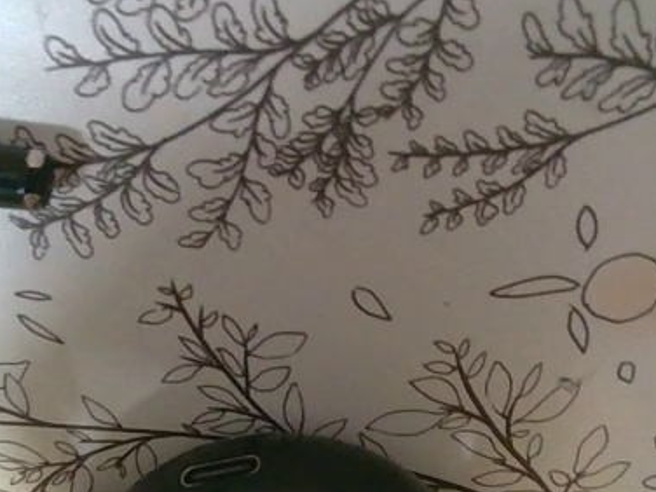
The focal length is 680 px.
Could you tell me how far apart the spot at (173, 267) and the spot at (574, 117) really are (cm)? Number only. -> 4.3
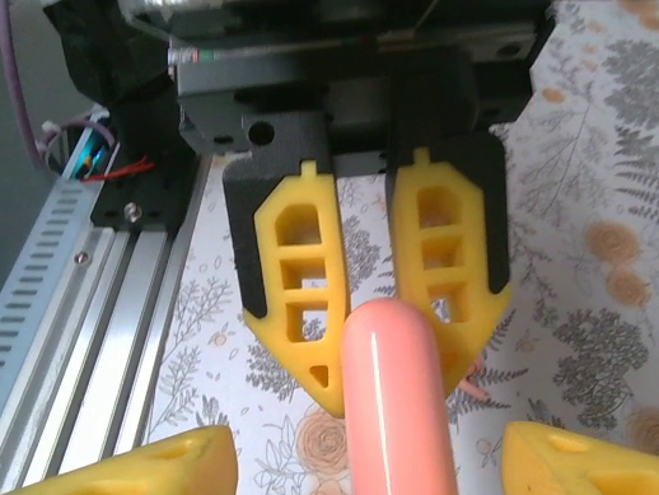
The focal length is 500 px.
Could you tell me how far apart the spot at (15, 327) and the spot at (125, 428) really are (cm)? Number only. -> 11.7
